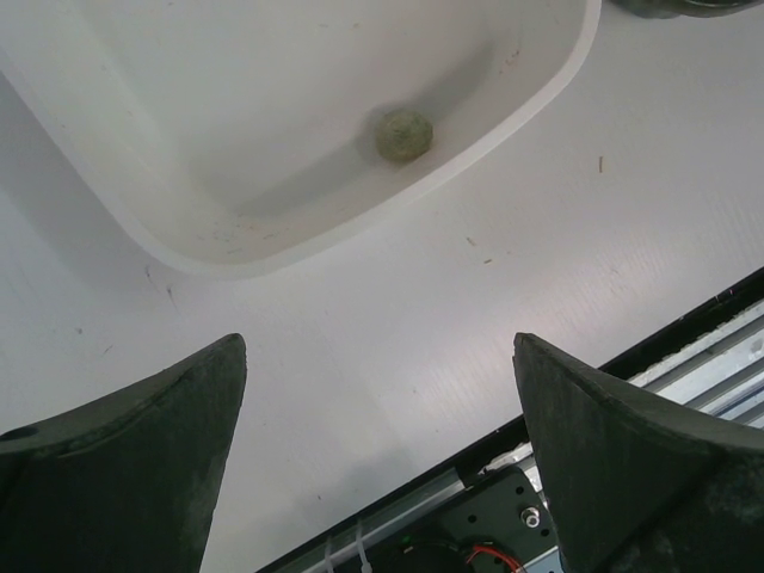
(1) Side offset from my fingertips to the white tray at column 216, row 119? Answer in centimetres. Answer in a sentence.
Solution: The left/right gap between the gripper fingers and the white tray at column 216, row 119 measures 10.6 cm to the left.
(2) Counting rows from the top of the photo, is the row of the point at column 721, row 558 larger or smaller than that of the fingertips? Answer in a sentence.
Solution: The row number is larger for the point at column 721, row 558.
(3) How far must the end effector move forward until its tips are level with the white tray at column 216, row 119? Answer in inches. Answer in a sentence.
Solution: In the pointing direction, the distance still to close between the jaws and the white tray at column 216, row 119 is 7.6 in.
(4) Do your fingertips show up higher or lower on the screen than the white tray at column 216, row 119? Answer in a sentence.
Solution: In the image, the fingertips appear lower than the white tray at column 216, row 119.
